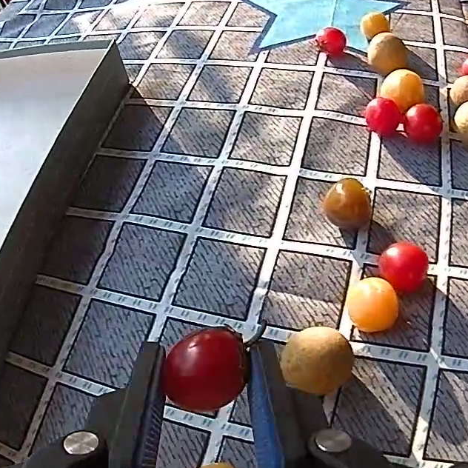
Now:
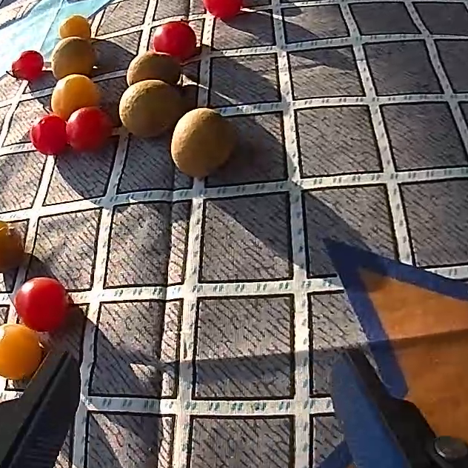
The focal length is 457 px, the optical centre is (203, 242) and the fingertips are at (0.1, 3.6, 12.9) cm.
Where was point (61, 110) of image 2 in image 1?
[396, 99]
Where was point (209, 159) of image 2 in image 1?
out of view
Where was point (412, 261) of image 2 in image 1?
out of view
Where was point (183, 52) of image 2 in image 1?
out of view
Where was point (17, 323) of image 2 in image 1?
[377, 280]
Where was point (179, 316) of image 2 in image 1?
out of view
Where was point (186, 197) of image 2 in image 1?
out of view
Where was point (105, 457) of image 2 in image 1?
[451, 410]
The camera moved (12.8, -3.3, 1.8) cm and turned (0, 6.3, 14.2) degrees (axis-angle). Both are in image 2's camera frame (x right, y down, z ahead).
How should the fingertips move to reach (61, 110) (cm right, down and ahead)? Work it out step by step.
Match in image 1: (396, 99)
Lens distortion: too large to triangulate
Depth ≈ 21.2 cm
Right of the camera ≈ -7.0 cm
Down from the camera ≈ -6.5 cm
From the fingertips = (right, down, depth) - fingertips = (-7.0, -6.5, 21.2) - (0.1, 3.6, 12.9) = (-7.1, -10.1, 8.3) cm
Between the fingers? no
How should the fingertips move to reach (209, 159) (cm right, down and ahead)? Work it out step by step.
Match in image 1: out of view, so can't triangulate
Depth ≈ 17.8 cm
Right of the camera = (x - centre x) × depth / focal length = (209 - 203) × 17.8 / 457 = 0.2 cm
Down from the camera = (y - centre y) × depth / focal length = (159 - 242) × 17.8 / 457 = -3.2 cm
From the fingertips = (right, down, depth) - fingertips = (0.2, -3.2, 17.8) - (0.1, 3.6, 12.9) = (0.1, -6.8, 4.9) cm
Between the fingers? no
